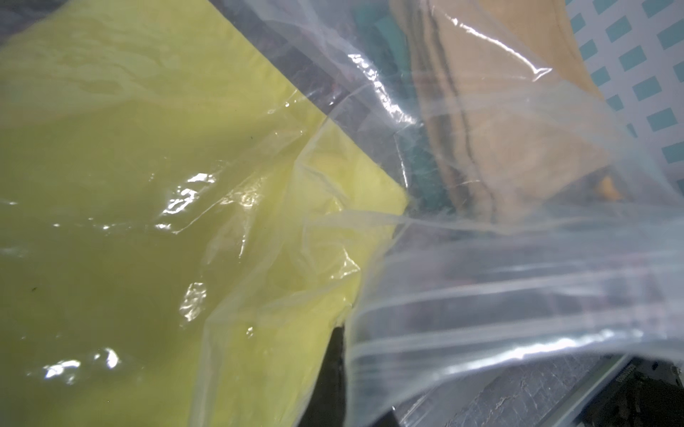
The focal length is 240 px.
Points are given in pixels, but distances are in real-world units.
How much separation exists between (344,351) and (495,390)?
271mm

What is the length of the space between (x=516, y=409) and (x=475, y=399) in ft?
0.183

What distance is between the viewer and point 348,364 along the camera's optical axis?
2.90 inches

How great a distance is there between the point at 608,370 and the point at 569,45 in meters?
0.400

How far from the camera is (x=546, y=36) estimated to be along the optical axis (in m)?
0.295

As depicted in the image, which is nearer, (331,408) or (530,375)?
(331,408)

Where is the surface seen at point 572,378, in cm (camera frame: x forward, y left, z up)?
(28.9, -27.5, -19.4)

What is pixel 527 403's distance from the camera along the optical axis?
261mm

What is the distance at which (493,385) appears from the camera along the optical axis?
0.252 m

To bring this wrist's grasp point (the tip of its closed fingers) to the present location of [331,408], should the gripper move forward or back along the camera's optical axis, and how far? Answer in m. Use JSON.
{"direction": "back", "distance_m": 0.036}

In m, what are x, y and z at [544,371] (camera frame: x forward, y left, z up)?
(0.277, -0.232, -0.179)

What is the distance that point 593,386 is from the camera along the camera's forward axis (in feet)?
0.973

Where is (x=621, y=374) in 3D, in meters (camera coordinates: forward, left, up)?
(0.312, -0.362, -0.205)

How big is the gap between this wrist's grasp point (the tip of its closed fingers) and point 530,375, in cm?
30.2

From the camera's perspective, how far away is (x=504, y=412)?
9.83 inches

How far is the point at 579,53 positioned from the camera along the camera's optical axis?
313 millimetres

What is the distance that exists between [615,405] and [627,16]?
2.028ft

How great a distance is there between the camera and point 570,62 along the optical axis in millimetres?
306

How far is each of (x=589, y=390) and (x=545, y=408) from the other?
80 millimetres

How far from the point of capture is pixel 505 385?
257mm

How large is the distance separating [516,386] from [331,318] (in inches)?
9.41
